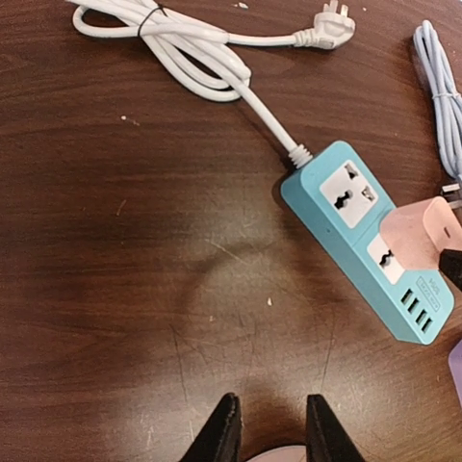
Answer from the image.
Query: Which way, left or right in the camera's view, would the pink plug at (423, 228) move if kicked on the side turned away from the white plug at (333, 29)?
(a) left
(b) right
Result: (a) left
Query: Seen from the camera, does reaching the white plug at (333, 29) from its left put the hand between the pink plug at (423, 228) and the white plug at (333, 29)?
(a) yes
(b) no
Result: (b) no
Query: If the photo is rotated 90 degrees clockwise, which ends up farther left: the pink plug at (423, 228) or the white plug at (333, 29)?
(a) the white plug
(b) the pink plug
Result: (b) the pink plug
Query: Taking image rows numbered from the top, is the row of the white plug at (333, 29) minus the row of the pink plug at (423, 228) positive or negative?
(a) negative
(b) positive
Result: (a) negative
